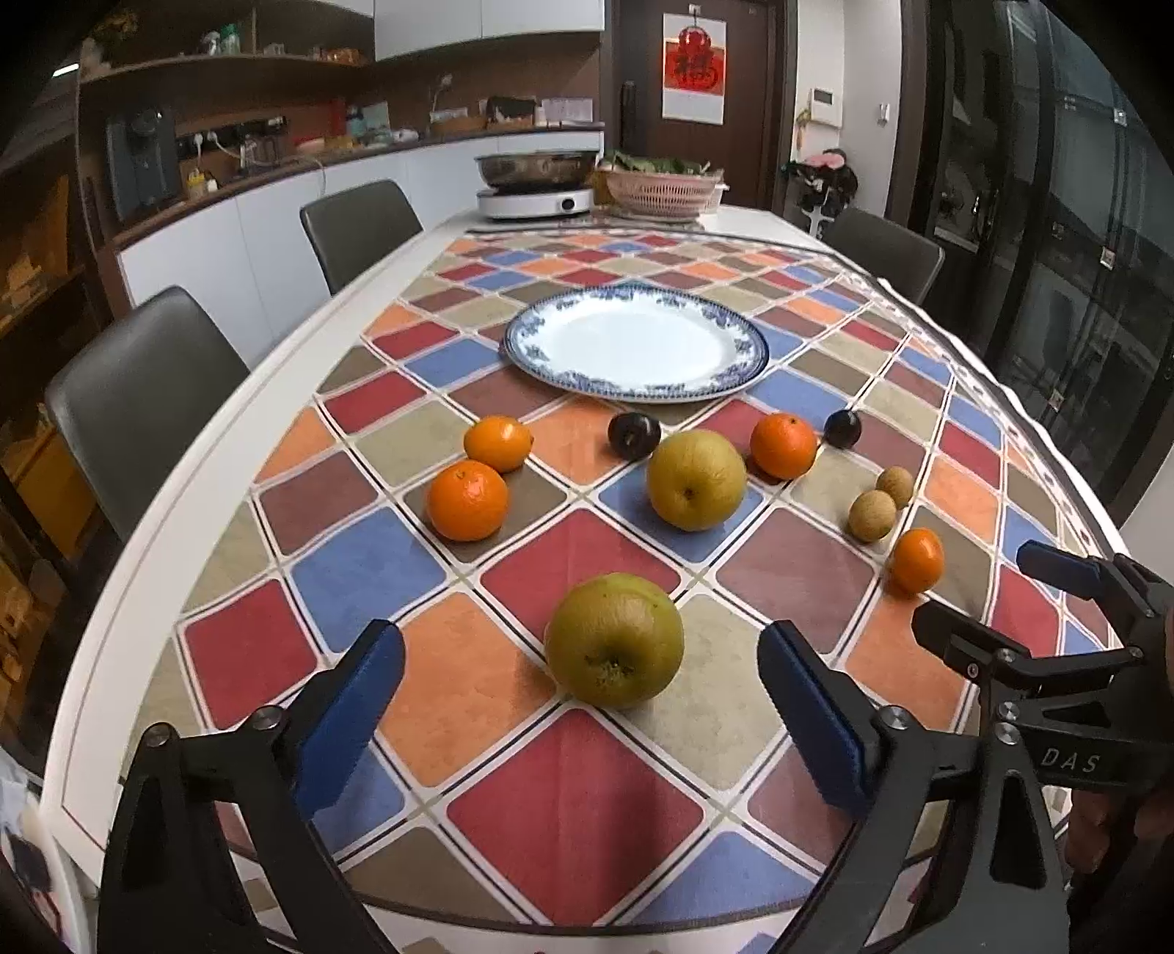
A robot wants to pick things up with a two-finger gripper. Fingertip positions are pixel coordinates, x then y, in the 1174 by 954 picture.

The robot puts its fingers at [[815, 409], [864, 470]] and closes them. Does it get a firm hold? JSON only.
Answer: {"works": true}

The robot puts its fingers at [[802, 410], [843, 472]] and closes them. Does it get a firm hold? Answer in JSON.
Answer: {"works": false, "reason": "slips"}

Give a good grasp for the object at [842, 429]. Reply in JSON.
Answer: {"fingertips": [[805, 434], [872, 440]]}

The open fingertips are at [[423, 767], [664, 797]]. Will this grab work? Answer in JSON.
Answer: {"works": false, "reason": "misses"}

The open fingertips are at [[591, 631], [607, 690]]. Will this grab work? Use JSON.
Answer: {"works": false, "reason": "too_narrow"}

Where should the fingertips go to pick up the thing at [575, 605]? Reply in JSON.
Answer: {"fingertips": [[520, 644], [707, 665]]}

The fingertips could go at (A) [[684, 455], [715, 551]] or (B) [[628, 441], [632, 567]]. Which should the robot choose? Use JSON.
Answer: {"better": "A", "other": "slips"}

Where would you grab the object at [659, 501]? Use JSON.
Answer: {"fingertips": [[644, 473], [737, 535]]}

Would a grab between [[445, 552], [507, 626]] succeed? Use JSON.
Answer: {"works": false, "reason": "finger_hits_object"}

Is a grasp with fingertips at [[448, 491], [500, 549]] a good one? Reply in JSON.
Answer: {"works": true}

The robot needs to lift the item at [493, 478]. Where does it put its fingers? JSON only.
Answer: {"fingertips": [[400, 529], [547, 513]]}

